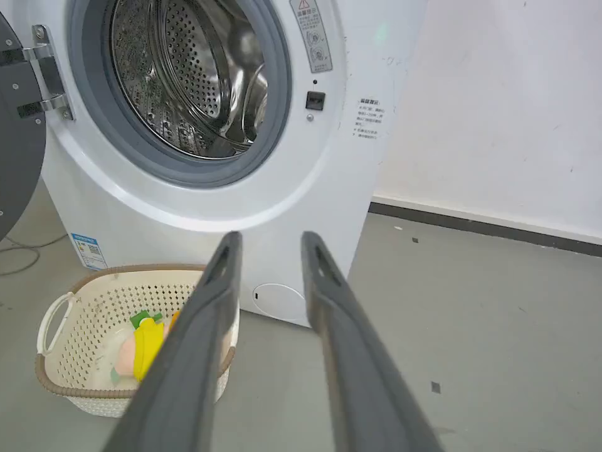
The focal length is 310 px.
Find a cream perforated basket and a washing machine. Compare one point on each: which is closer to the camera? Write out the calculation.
Cream perforated basket: pixel (120, 290), depth ≈ 61.3 cm
Washing machine: pixel (195, 112), depth ≈ 85.3 cm
Compare the depths: 61.3 < 85.3
Closer: cream perforated basket
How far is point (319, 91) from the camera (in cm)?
38.4
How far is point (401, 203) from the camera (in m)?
0.971
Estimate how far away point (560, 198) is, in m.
0.833
